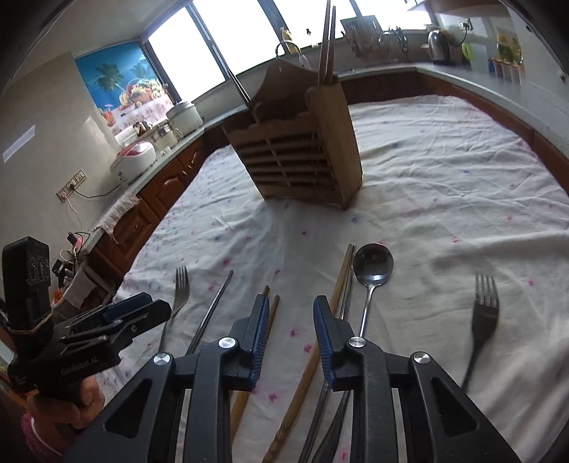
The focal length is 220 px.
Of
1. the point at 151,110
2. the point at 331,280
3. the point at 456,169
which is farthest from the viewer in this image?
the point at 151,110

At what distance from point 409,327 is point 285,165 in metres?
0.21

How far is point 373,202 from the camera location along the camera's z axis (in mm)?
234

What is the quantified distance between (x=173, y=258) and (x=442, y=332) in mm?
364

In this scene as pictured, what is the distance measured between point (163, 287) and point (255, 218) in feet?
0.56

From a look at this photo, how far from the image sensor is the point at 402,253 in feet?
0.58

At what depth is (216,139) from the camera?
1.37 m

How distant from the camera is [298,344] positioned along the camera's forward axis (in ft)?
0.52

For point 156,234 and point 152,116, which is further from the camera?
point 152,116

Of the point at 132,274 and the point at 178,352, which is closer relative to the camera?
the point at 178,352

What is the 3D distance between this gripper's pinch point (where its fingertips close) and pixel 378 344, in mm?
72

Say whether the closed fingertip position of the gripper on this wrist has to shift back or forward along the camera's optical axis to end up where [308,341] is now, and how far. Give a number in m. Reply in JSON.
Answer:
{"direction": "forward", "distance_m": 0.029}

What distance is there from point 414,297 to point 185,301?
0.808 ft

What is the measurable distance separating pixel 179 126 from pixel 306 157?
1.80 meters

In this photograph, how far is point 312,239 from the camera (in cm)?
23.2

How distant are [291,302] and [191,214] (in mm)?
318

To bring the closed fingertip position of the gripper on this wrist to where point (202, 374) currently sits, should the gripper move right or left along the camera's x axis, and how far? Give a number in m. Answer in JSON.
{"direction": "left", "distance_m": 0.029}

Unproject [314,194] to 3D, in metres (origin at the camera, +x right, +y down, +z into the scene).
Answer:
(0.031, -0.059, 0.260)

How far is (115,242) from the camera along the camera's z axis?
780 mm

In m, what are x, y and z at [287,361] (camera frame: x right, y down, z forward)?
(-0.001, 0.090, 0.152)

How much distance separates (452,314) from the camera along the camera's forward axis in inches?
4.78

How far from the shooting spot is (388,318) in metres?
0.14

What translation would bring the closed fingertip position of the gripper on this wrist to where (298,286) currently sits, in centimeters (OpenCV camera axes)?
(0.7, 0.2, 6.9)

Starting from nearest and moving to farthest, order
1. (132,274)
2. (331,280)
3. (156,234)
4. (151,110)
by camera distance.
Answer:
(331,280) < (132,274) < (156,234) < (151,110)

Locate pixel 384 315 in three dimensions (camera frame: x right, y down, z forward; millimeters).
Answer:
(72, 54, 148)

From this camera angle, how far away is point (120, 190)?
116.0cm

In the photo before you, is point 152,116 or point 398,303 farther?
point 152,116
